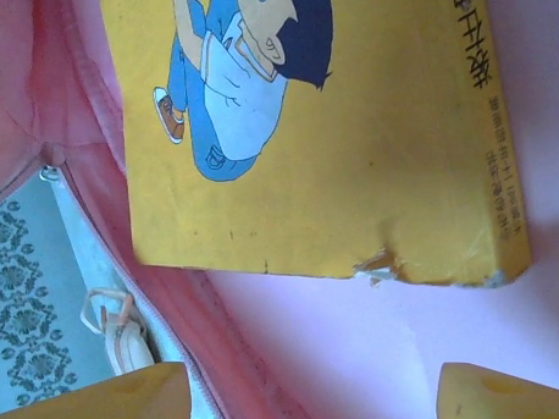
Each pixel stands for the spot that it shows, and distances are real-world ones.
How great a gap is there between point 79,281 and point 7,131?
50.5 centimetres

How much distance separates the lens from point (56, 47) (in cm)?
25.6

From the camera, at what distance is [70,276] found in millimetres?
667

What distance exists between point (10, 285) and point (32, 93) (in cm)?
48.6

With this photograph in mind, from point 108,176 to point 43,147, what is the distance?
0.031 m

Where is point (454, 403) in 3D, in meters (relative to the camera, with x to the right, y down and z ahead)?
(0.031, 0.034, 0.082)

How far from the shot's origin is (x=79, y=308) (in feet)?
2.177

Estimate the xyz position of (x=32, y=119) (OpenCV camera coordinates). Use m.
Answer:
(-0.112, -0.041, 0.223)

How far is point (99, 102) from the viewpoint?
0.238 meters

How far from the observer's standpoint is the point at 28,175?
21.8 cm

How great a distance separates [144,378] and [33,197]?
663mm

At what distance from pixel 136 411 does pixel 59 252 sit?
2.156 ft

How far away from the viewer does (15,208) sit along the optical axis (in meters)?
0.657

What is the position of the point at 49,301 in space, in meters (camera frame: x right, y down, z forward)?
(-0.302, 0.120, 0.649)

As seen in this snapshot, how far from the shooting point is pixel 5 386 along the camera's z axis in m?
0.605

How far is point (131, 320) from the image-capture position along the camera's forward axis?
444 mm

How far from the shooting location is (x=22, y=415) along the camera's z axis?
0.072 m

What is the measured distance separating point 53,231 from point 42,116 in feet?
1.605
